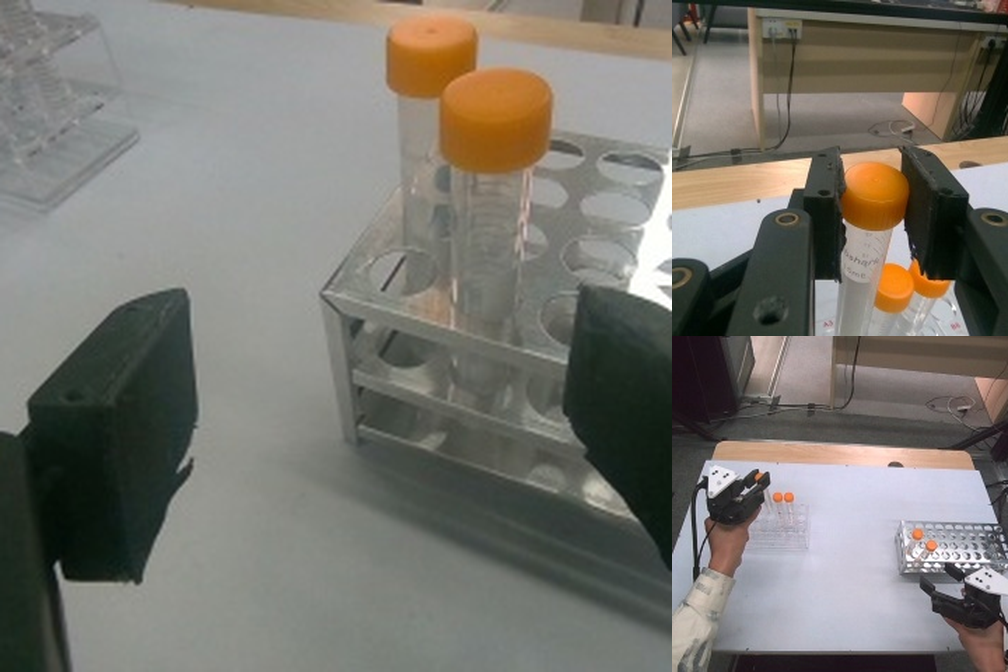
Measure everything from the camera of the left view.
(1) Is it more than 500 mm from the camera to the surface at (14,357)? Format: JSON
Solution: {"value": false}
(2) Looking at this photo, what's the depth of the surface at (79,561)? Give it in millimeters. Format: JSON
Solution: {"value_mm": 75}
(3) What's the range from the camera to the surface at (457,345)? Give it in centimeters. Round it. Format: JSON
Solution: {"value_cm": 15}
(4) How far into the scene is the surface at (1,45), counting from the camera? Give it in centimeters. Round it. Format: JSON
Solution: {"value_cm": 31}
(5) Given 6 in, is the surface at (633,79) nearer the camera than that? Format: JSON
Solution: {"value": false}
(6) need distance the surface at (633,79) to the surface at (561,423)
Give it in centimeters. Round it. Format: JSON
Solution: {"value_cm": 30}
